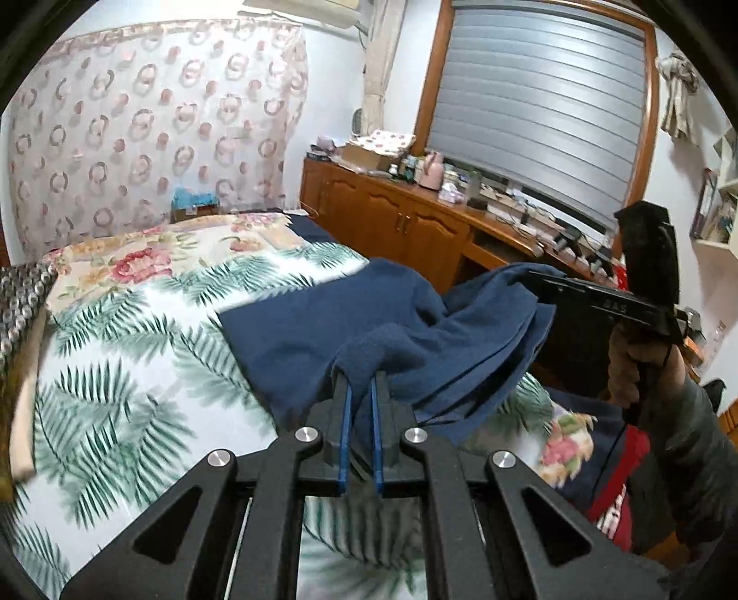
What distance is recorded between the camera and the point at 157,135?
1.202 meters

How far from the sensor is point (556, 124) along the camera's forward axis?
1016 mm

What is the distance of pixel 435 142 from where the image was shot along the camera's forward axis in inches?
65.63

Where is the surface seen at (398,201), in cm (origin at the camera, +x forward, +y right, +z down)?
(146.8, 19.6, -60.0)

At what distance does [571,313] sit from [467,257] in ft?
3.661

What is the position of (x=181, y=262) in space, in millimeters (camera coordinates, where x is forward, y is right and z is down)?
(876, -653, -179)

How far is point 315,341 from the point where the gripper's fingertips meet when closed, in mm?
140

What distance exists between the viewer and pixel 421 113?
1.585m

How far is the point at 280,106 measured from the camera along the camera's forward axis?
62.89 inches

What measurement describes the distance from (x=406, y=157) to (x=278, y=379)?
6.240ft

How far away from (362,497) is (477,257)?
122.6cm

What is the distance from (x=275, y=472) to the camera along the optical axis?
6.2 cm

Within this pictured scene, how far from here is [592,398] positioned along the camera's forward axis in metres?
0.588

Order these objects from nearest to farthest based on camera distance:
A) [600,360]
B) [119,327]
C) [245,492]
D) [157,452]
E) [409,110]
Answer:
[245,492], [157,452], [119,327], [600,360], [409,110]

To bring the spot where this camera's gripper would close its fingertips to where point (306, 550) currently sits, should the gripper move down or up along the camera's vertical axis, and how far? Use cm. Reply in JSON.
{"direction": "down", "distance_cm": 12.0}

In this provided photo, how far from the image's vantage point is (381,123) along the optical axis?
1.813 m

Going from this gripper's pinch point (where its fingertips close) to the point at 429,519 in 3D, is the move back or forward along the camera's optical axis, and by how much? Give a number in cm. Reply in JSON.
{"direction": "back", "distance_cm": 8.0}

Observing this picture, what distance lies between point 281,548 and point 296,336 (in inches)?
9.14

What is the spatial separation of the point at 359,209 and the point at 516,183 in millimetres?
979

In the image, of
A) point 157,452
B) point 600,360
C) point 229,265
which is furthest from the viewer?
point 600,360

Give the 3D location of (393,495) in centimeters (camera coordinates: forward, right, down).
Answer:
(6.7, 0.9, 5.1)

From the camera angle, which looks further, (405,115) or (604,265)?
(405,115)

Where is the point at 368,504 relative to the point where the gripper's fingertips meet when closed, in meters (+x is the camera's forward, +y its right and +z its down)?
(0.039, 0.004, 0.101)

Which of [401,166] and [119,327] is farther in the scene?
[401,166]

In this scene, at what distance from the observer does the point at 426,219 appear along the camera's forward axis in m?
1.365

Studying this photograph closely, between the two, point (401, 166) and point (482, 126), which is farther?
point (401, 166)

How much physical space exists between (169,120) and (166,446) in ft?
6.560
